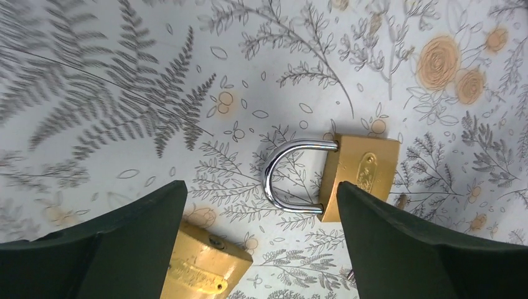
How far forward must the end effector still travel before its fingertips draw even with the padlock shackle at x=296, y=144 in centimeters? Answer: 4.1
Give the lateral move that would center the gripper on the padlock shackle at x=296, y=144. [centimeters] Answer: 2.3 right
